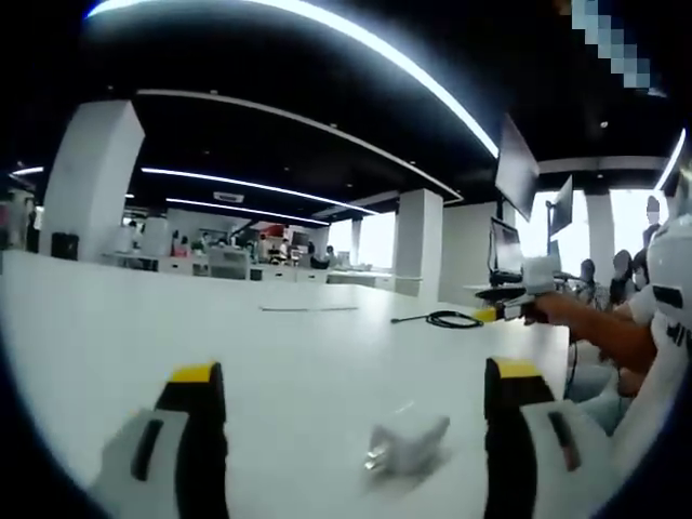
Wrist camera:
What's the camera's distance to the spot at [408, 224], in feet?
The spot at [408, 224] sits about 16.8 ft away.
Range to the spot at [270, 279], in feet?
It's about 7.9 ft away.
Range to the spot at [356, 225], in feet?
It's 21.6 ft away.
